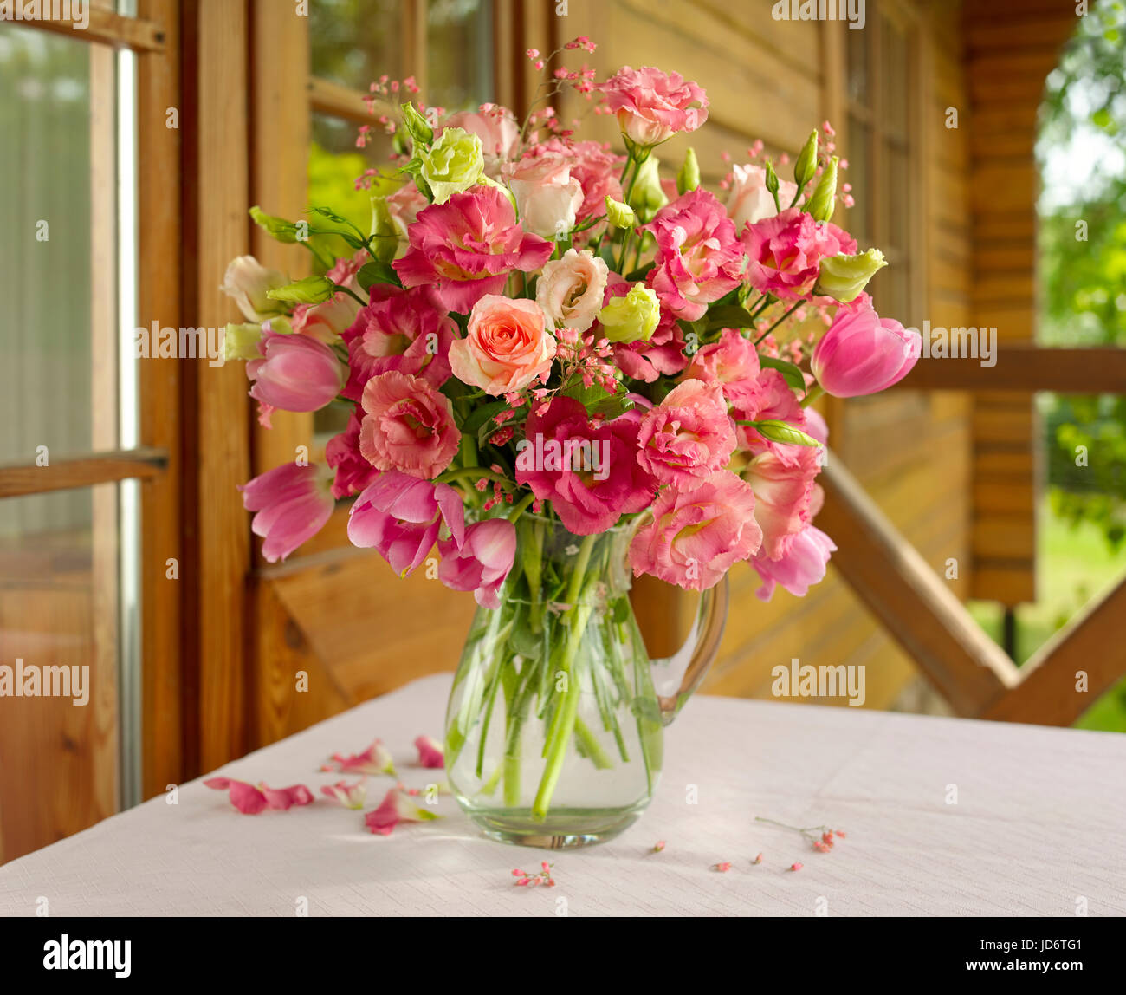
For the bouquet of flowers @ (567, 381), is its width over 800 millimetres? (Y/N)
N

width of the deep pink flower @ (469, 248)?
approx. 91 millimetres

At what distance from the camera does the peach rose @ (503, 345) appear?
approx. 1089 millimetres

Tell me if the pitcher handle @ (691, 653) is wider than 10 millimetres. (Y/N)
Y

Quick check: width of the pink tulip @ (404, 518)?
approx. 66 millimetres

